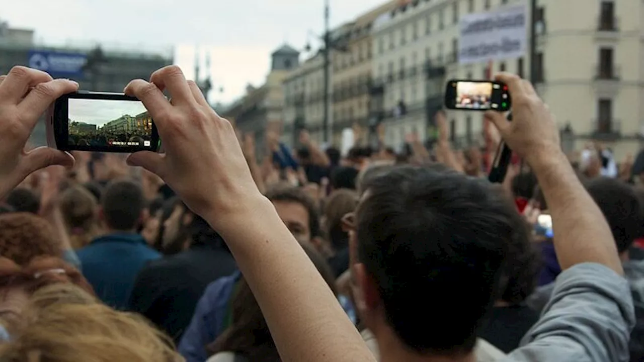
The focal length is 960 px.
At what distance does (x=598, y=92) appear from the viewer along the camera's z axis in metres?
55.7

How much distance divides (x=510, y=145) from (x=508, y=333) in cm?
77

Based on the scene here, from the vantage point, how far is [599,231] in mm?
2373

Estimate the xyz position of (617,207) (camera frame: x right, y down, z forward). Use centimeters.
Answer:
(109, 10, 357)

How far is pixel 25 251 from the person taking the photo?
3.21 meters

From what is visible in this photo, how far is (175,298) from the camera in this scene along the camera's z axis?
4301 mm

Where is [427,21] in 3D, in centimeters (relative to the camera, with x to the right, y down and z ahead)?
(792, -1197, 7238)

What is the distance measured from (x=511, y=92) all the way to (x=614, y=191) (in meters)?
1.18

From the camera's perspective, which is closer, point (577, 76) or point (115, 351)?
point (115, 351)

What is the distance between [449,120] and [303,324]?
221 feet

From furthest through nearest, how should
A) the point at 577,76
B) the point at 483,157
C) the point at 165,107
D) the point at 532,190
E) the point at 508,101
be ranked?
the point at 577,76 → the point at 483,157 → the point at 532,190 → the point at 508,101 → the point at 165,107

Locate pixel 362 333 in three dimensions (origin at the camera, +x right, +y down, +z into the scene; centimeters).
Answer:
(11, 43, 273)

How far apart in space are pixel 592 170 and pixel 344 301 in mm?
5569

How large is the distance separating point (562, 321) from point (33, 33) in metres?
54.5

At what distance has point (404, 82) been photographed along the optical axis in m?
77.0

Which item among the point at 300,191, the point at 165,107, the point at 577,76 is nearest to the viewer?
the point at 165,107

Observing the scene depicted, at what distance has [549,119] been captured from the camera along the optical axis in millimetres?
2598

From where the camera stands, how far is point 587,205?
2432 mm

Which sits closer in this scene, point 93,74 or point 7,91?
point 7,91

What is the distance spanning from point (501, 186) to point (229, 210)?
1.36 metres

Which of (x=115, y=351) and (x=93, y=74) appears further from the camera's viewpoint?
(x=93, y=74)

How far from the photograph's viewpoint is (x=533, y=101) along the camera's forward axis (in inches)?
103

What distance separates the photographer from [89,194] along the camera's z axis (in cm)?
564
